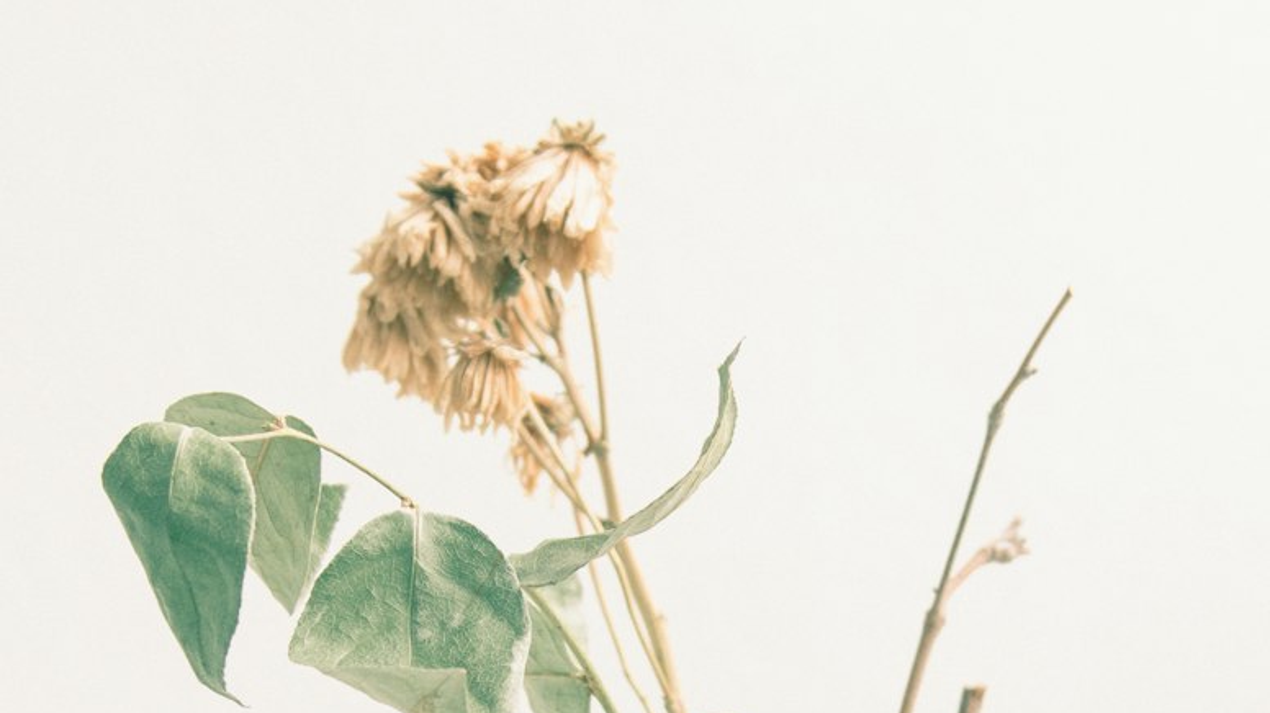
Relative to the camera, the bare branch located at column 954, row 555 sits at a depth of 90.0 cm.
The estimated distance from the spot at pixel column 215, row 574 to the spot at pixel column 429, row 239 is 16.5 cm.
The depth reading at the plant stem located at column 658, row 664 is 87.4 cm.
